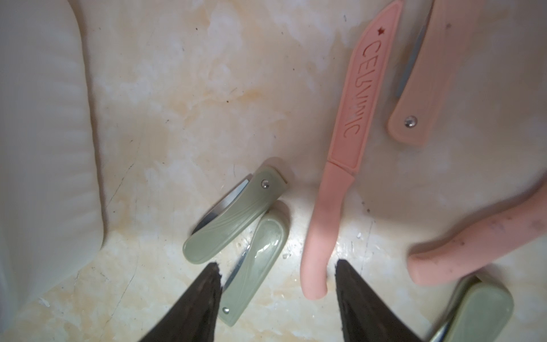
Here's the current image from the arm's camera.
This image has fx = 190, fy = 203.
> Give the 3D distance separating the long pink knife at column 346, row 133 and the green folding knife at column 257, row 260. A rough figure will do. Answer in a sentence.
The segment joining the long pink knife at column 346, row 133 and the green folding knife at column 257, row 260 has a length of 0.10m.
> The green folding knife at column 257, row 260 is how far from the camera? A rough figure will do. Answer in a sentence.
Measured from the camera, the green folding knife at column 257, row 260 is 0.14m away.
> From this vantage point, how far off is the long pink knife at column 346, row 133? A rough figure will do. Answer in a sentence.
From the lens, the long pink knife at column 346, row 133 is about 0.11m away.
> what is distance of the spot at pixel column 259, row 153 to the camera
A rough figure will do. Answer in a sentence.
The z-distance from the camera to the spot at pixel column 259, row 153 is 0.13m.
> Please report the distance between the lens and the spot at pixel column 389, row 149. A rough figure will do. Answer in a sentence.
Relative to the camera, the spot at pixel column 389, row 149 sits at a depth of 0.11m.
> Assess if the spot at pixel column 93, row 272 is at a larger distance from the camera than the spot at pixel column 279, row 157.
Yes.
> Distance of the spot at pixel column 454, row 32 from the lens? A rough figure will do. Answer in a sentence.
The estimated depth of the spot at pixel column 454, row 32 from the camera is 0.10m.
> Depth to the spot at pixel column 243, row 203, please. A rough figure will do. Answer in a sentence.
The spot at pixel column 243, row 203 lies at roughly 0.14m from the camera.
